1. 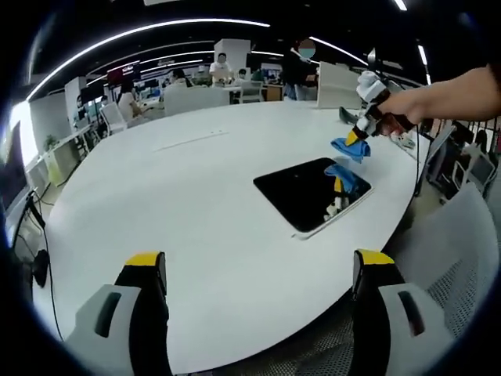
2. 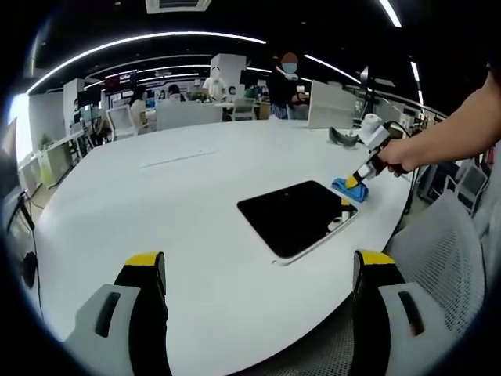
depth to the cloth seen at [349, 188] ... 15.5 inches
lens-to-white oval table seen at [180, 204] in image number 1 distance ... 12.4 inches
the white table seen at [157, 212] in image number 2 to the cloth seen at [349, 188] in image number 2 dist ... 18.9 inches
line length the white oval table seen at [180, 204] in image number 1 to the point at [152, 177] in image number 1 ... 7.2 inches
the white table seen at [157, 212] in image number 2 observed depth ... 13.0 inches
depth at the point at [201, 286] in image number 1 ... 7.1 inches
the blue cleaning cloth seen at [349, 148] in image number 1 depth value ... 14.2 inches
